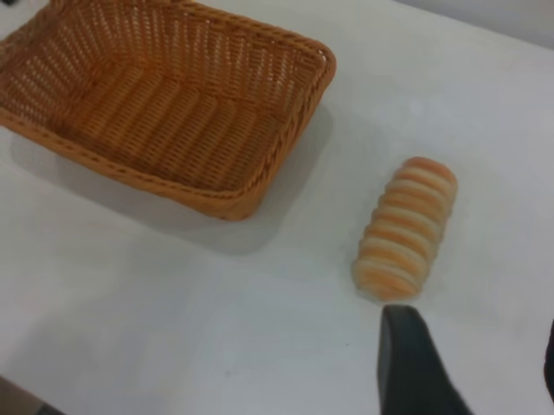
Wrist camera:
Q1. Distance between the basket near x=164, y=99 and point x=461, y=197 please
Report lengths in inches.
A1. Going straight from the basket near x=164, y=99 to point x=461, y=197 covers 13.0 in.

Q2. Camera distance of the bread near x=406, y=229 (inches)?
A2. The distance between the lens and the bread near x=406, y=229 is 18.2 in.

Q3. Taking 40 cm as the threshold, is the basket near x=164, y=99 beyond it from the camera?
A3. Yes.

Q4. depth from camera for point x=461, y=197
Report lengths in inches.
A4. The depth of point x=461, y=197 is 20.6 in.

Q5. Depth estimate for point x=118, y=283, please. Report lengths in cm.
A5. The range from the camera to point x=118, y=283 is 48.6 cm.

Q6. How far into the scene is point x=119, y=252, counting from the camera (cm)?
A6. In this image, the depth of point x=119, y=252 is roughly 50.1 cm.

